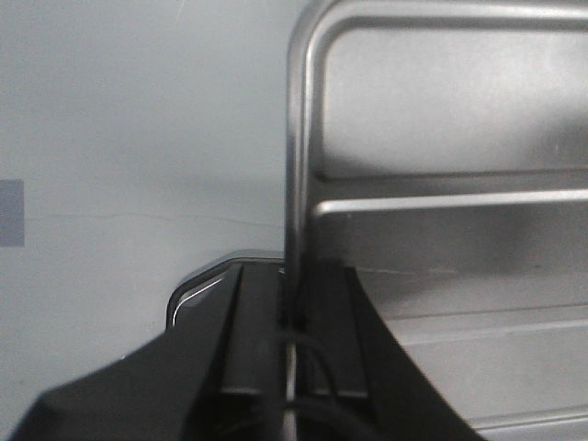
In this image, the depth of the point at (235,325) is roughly 90 millimetres.
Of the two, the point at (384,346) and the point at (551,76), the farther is the point at (551,76).
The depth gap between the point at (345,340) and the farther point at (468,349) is 63 millimetres.
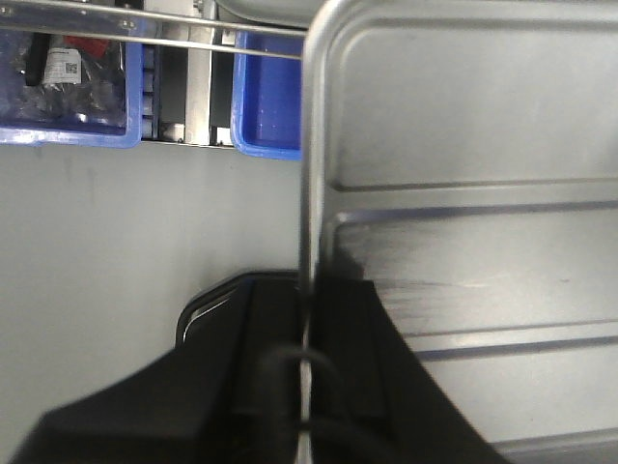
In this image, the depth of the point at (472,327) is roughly 152 millimetres.
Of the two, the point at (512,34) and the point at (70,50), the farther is the point at (70,50).
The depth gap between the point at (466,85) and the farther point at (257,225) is 905 millimetres.
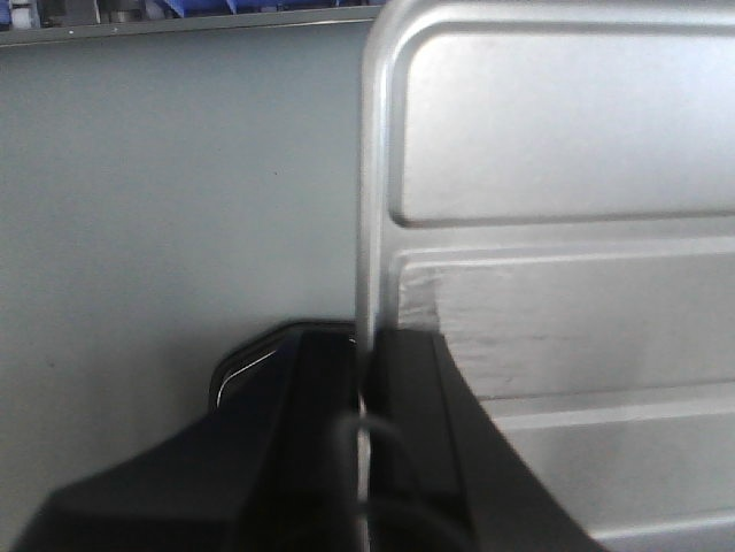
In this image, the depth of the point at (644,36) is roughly 124 millimetres.
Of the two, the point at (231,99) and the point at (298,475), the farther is the point at (231,99).
